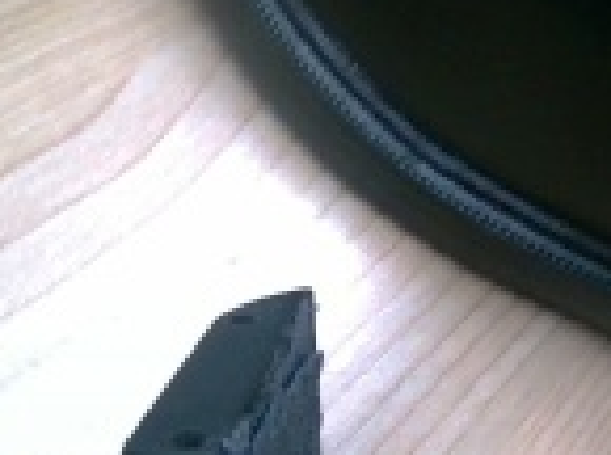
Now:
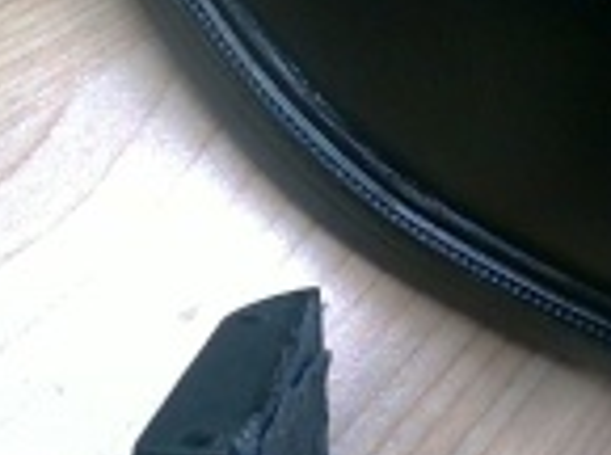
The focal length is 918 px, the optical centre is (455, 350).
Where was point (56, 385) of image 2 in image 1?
[111, 314]
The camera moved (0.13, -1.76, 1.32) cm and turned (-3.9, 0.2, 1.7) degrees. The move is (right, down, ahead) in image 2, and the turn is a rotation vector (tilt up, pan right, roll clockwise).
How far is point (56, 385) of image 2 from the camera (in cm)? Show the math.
Same point in image 1: (111, 314)
Lens distortion: small
Without the rotation = (111, 314) rotated by (3.9, -0.2, -1.7) degrees = (104, 261)
Shift in y = 261 - 385 = -124 px
Pixels from centre = 261 - 350 = -89 px
Depth = (focal length × move down - pixels from centre × move ahead) / shift = (918 × (-1.76) - (-89) × 1.32) / (-124) = (-1615.68 - (-117.48)) / (-124) = -1498.2 / (-124) = 12.1 cm
